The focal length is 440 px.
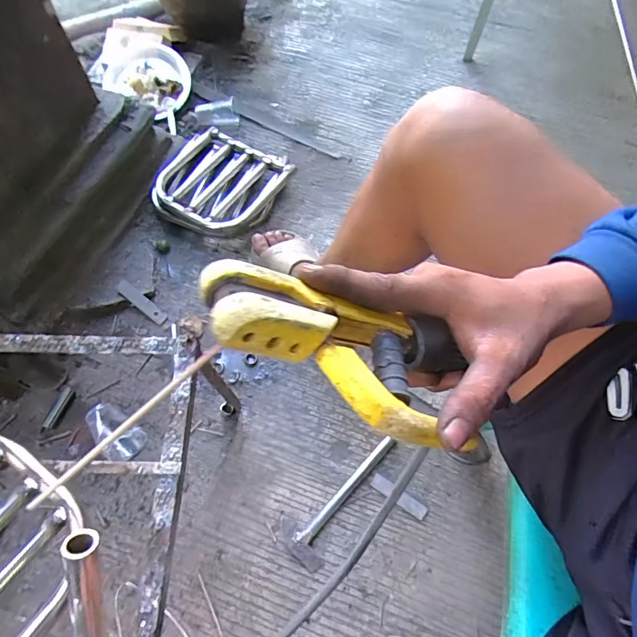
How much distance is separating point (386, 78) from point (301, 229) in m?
0.562

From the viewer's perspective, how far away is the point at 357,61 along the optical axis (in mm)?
1230

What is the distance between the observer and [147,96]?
113.0 cm

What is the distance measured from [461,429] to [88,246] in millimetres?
876

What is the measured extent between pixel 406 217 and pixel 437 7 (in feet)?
4.221

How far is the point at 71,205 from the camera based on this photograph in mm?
838

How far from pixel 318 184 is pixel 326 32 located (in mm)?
583

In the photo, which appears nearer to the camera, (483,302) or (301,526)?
(483,302)

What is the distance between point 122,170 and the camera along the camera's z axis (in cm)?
91.9

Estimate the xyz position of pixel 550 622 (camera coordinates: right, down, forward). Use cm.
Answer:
(22.8, 29.8, 43.1)

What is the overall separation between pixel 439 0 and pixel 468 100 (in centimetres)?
131.7

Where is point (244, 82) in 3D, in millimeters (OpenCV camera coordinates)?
(-204, -648, 1208)

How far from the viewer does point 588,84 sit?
1197 millimetres

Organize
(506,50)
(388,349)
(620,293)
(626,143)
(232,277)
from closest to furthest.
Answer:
1. (232,277)
2. (388,349)
3. (620,293)
4. (626,143)
5. (506,50)

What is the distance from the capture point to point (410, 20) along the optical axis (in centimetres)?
134.3

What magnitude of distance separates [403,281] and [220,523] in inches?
24.87

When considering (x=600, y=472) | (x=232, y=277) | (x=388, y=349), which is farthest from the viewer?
(x=600, y=472)

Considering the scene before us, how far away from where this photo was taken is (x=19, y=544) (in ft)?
2.299

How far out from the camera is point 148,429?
2.559 ft

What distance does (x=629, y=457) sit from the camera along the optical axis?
1.159ft

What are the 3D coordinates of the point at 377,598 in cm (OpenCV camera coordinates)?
(9.2, 43.4, 68.3)

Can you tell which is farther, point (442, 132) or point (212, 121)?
point (212, 121)

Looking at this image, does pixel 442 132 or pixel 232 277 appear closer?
pixel 232 277
